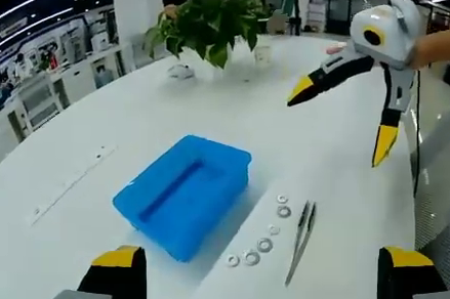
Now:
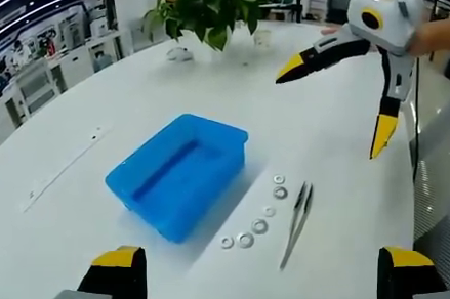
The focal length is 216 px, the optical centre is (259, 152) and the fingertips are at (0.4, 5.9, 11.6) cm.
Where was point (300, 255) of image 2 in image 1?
[304, 270]
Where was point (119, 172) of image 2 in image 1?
[126, 193]
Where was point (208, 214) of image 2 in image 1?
[214, 233]
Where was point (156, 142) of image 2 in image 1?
[161, 164]
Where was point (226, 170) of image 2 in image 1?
[230, 190]
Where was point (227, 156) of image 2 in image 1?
[231, 176]
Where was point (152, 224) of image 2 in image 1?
[159, 244]
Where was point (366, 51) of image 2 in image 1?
[370, 67]
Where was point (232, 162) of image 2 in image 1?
[236, 182]
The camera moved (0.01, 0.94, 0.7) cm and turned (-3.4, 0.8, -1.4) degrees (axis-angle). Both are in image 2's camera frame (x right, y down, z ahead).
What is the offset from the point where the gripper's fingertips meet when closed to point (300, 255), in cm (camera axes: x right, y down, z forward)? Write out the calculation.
Same point in image 1: (304, 270)
Lens distortion: too large to triangulate
Depth by eye ~ 21.0 cm
Right of the camera ~ 4.3 cm
Down from the camera ~ 11.0 cm
From the fingertips = (right, down, depth) - fingertips = (4.3, 11.0, 21.0) - (0.4, 5.9, 11.6) = (3.9, 5.1, 9.4) cm
Between the fingers? no
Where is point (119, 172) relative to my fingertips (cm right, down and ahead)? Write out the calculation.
Same point in image 1: (126, 193)
Lens distortion: too large to triangulate
Depth by eye ~ 23.5 cm
Right of the camera ~ -18.1 cm
Down from the camera ~ 2.5 cm
From the fingertips = (right, down, depth) - fingertips = (-18.1, 2.5, 23.5) - (0.4, 5.9, 11.6) = (-18.5, -3.4, 11.9) cm
Between the fingers? no
